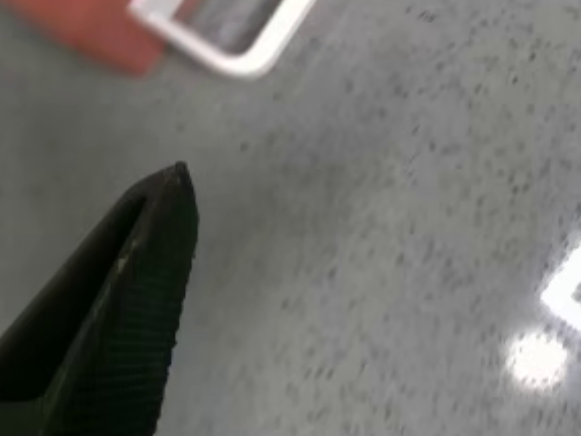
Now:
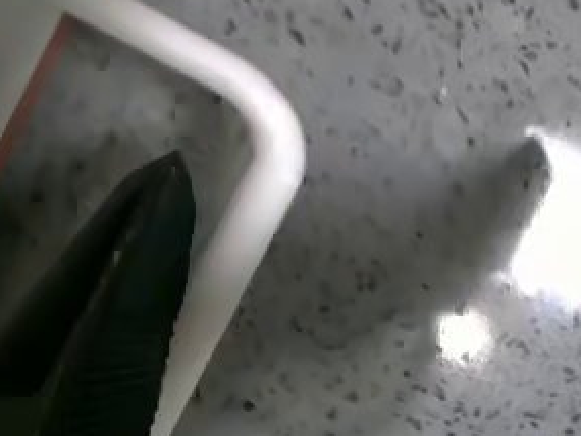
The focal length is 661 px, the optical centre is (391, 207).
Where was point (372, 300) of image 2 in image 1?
out of view
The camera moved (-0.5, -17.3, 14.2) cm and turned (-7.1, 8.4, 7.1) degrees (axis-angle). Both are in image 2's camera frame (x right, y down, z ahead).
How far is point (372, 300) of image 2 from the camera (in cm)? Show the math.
In image 1: out of view, so can't triangulate
Depth: about 15.7 cm
